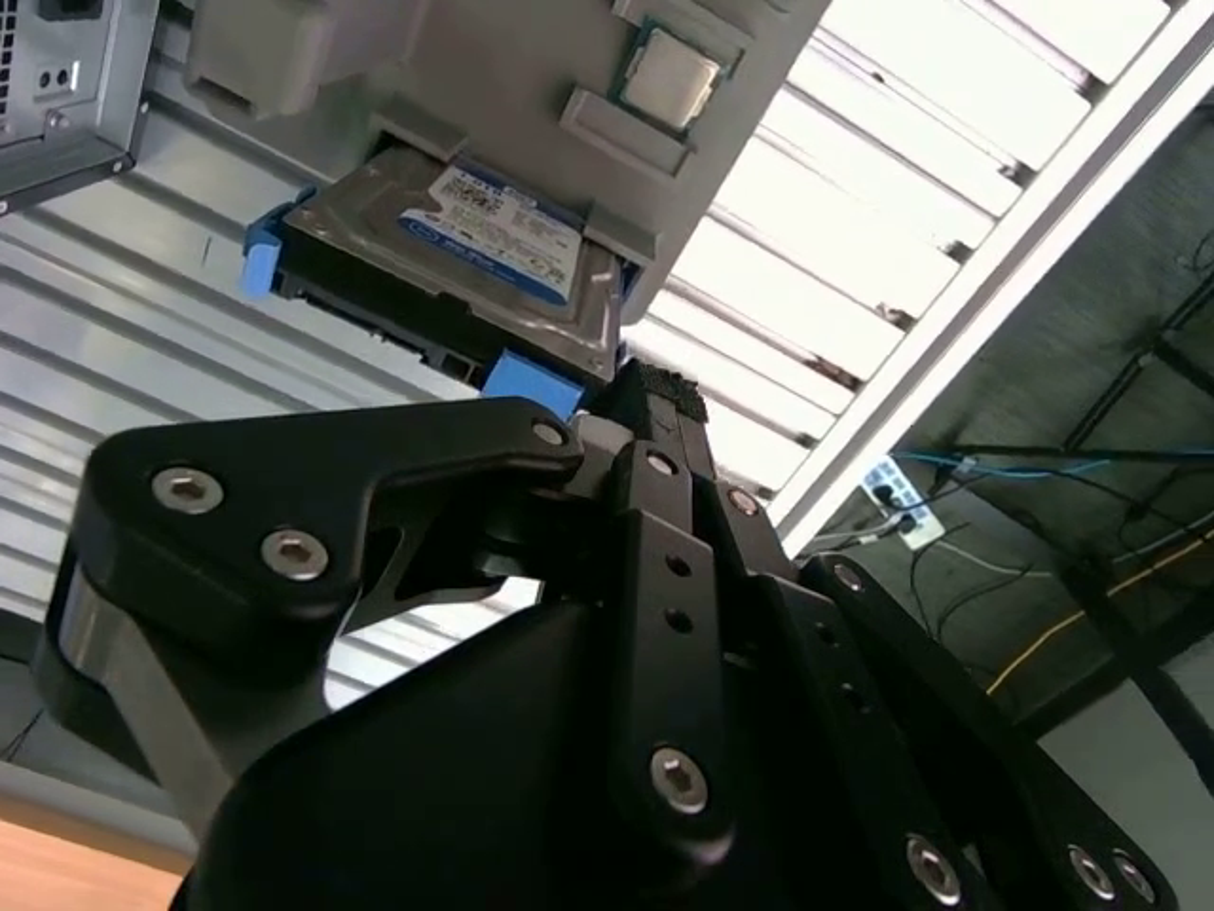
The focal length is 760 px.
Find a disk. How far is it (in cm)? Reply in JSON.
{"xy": [477, 238], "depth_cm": 25.5}
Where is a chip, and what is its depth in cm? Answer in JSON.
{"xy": [668, 78], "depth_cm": 30.3}
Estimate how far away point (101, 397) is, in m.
0.42
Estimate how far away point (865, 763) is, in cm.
7.4
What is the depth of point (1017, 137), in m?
0.33
